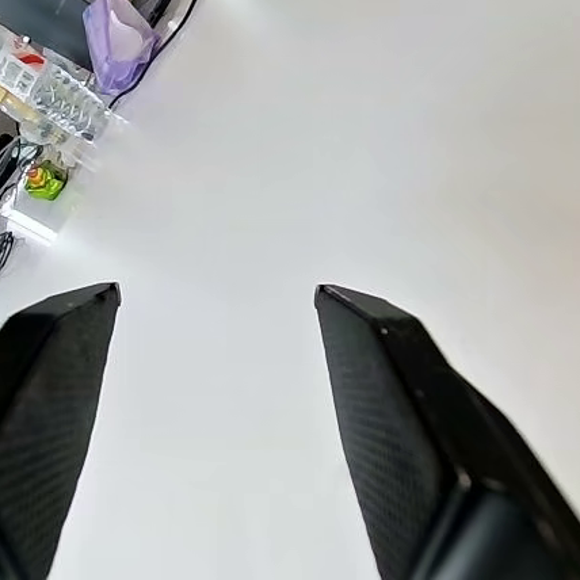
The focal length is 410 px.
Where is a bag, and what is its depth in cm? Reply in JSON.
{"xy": [114, 38], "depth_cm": 56.4}
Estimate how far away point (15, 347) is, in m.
0.065
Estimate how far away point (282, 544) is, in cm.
12.8
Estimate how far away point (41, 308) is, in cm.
7.6
